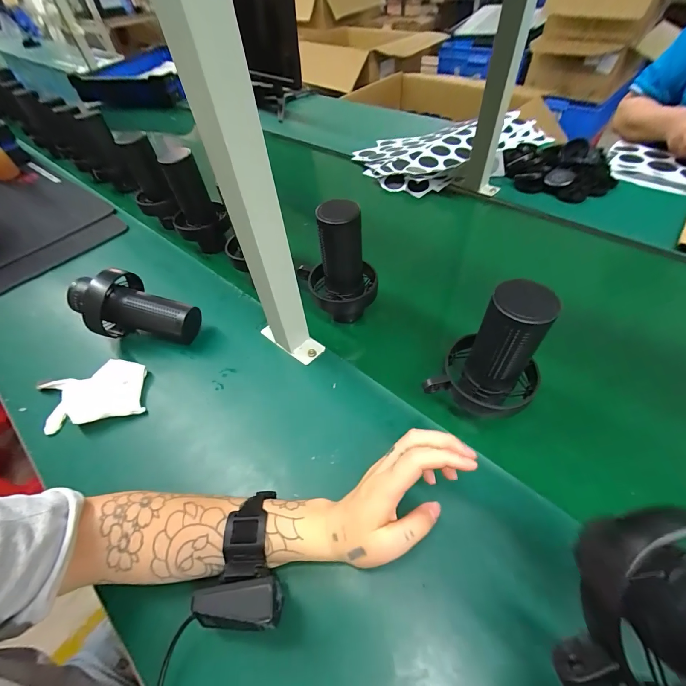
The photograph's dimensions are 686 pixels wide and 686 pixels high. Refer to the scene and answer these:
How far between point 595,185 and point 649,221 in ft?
0.411

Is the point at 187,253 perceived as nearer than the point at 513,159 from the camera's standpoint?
Yes

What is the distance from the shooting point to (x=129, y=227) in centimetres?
69.3

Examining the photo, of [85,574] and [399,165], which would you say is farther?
[399,165]

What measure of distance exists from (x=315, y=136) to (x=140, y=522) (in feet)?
3.355

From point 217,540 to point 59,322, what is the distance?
1.834ft

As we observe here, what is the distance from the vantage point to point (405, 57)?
59.72 inches

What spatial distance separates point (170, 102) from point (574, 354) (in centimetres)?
135.4

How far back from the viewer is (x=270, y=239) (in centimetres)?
40.5

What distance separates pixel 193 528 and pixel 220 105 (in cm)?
37.2

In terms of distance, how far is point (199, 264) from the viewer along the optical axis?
0.621m

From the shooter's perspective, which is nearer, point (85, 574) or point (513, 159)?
point (85, 574)

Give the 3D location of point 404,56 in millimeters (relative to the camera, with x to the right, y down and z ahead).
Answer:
(280, -1298, 1507)

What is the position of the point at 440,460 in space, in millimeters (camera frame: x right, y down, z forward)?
(73, 89, 250)

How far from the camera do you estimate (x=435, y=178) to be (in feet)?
2.402

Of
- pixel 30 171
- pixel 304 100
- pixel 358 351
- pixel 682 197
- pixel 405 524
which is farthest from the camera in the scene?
pixel 304 100

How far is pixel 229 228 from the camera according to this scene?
0.605 meters

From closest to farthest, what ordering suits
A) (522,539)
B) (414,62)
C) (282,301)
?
(522,539), (282,301), (414,62)

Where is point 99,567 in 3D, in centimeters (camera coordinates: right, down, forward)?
(-20.2, 18.6, 27.5)

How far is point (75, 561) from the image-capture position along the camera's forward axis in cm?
26.9

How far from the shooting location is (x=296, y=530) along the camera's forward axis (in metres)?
0.290

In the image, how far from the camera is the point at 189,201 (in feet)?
1.886

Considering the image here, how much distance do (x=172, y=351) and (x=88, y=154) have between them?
25.37 inches
